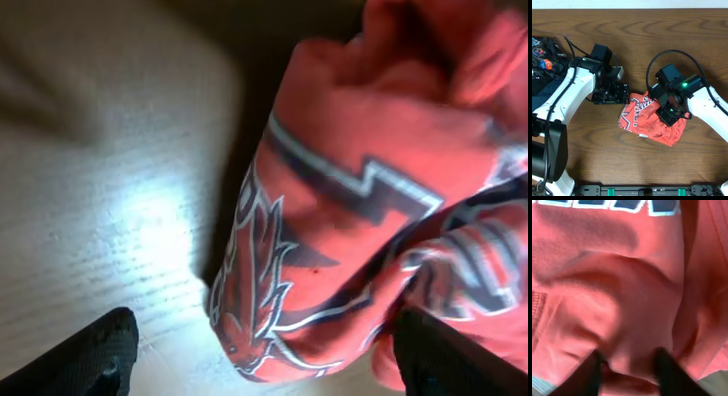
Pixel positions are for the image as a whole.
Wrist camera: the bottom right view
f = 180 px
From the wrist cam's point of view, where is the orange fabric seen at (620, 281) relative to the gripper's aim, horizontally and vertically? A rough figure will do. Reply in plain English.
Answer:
Shift it 4 mm to the left and 44 mm up.
